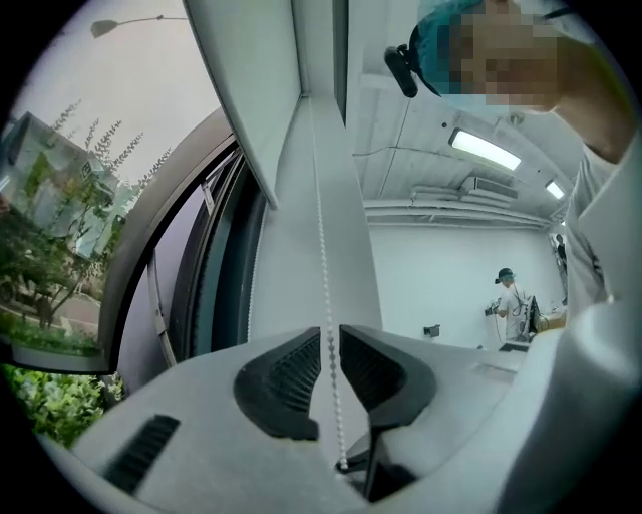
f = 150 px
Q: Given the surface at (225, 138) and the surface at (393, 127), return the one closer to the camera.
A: The surface at (225, 138).
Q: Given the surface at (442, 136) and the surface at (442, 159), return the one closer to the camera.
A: The surface at (442, 136).
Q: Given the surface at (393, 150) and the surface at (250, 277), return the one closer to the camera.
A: The surface at (250, 277).
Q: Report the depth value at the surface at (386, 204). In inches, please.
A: Approx. 61.0 inches.
